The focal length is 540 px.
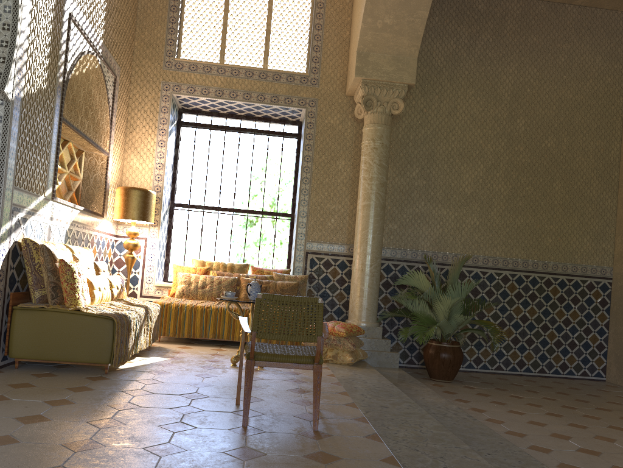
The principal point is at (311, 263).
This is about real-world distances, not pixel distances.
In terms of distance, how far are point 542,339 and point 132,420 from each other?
9776 millimetres

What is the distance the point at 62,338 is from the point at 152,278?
15.4ft

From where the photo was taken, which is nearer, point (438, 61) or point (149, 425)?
point (149, 425)

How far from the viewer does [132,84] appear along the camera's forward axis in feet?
36.6

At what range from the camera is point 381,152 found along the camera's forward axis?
10.7 metres

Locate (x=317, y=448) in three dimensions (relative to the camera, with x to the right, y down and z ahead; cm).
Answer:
(5, 150, 440)

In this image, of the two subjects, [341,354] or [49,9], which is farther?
[341,354]

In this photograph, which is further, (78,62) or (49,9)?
(78,62)

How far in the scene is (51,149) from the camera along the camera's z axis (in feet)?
24.3

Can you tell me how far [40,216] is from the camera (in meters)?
7.22

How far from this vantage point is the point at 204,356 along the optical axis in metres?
8.64

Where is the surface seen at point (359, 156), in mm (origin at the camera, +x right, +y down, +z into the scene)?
(1025, -2311, 11563)

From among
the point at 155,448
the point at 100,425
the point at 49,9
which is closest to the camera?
the point at 155,448

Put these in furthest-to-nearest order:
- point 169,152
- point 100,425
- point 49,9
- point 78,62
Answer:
point 169,152 → point 78,62 → point 49,9 → point 100,425

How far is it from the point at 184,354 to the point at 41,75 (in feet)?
14.6

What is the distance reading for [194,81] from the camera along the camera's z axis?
37.0 feet

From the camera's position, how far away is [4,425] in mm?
4337

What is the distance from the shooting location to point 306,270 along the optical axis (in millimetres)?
11413

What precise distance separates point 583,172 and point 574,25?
3.31 metres

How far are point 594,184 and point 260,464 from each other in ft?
36.2

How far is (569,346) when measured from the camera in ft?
39.2

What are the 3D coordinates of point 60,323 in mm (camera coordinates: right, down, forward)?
(-3014, 709, 6469)

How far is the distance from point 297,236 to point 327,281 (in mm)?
1151
